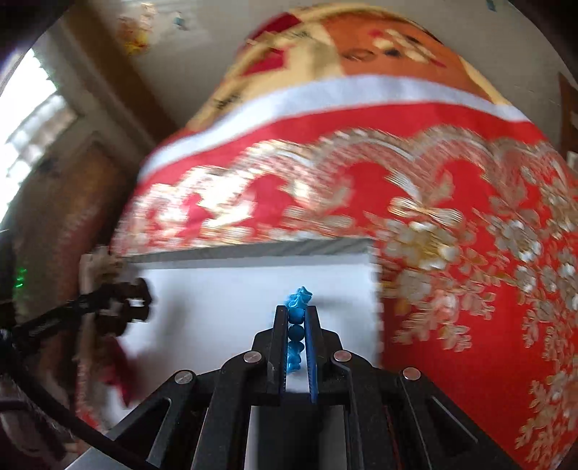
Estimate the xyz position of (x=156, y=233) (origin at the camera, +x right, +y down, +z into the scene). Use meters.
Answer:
(-0.213, -0.038, 0.306)

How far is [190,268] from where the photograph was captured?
0.236 meters

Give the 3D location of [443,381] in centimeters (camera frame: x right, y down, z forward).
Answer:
(10.4, 8.5, 10.7)

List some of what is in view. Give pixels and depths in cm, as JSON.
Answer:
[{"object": "blue beads", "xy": [297, 322], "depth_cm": 11.9}]

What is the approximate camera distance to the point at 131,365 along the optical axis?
7.89 inches

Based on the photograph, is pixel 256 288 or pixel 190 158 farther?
pixel 190 158

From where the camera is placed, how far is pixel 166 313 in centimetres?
21.8

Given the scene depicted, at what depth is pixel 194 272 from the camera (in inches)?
9.09

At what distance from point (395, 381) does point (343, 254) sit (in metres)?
0.112

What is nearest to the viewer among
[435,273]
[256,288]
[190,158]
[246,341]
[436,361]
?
[436,361]

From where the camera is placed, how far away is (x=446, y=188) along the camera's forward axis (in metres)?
0.171

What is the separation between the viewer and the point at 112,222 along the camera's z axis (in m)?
0.460

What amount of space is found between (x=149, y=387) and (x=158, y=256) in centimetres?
15.3

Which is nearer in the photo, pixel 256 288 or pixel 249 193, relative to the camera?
pixel 256 288

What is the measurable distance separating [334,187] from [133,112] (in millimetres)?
676

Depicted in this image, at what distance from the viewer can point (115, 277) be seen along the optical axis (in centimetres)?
19.2

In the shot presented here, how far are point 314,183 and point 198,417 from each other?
21.5cm

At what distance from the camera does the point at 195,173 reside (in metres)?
0.288
